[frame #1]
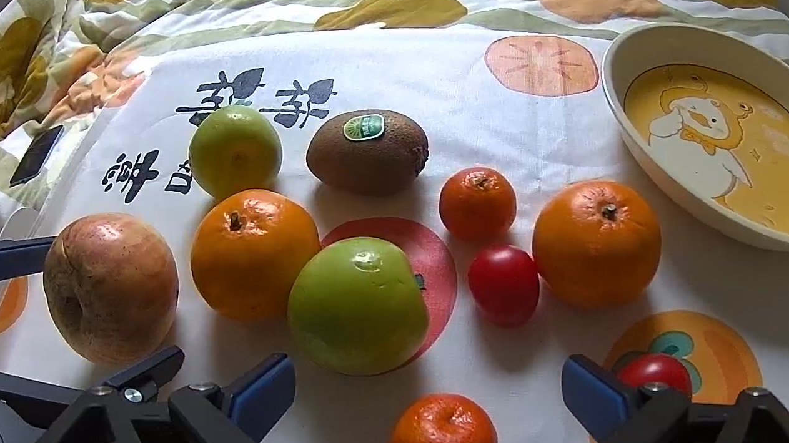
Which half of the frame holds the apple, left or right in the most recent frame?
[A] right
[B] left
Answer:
B
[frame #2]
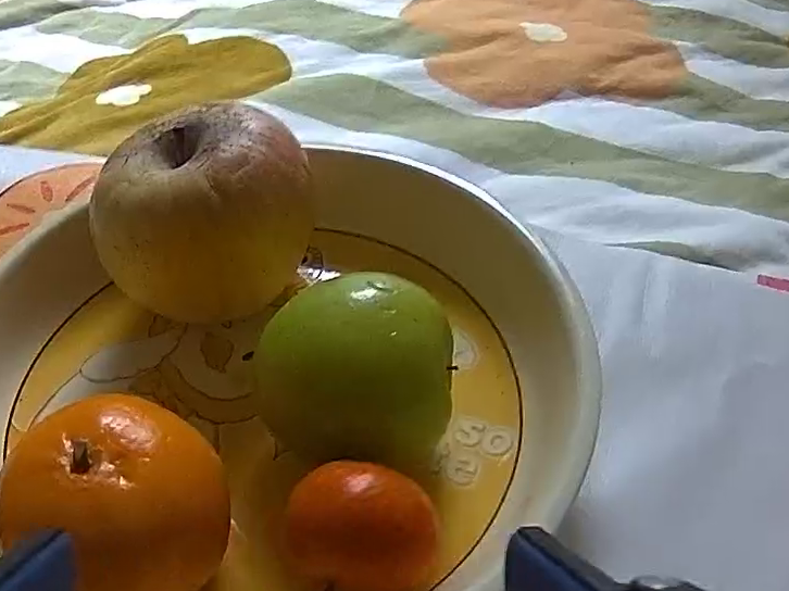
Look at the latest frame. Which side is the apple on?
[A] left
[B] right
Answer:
A
